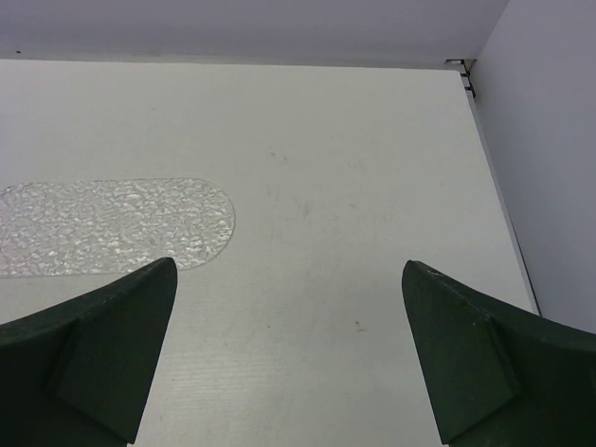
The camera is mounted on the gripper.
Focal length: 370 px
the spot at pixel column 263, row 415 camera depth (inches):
13
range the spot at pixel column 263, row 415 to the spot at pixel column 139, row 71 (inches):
19
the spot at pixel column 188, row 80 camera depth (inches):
21
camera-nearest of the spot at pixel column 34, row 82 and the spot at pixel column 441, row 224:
spot at pixel column 441, row 224
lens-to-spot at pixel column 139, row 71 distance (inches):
21
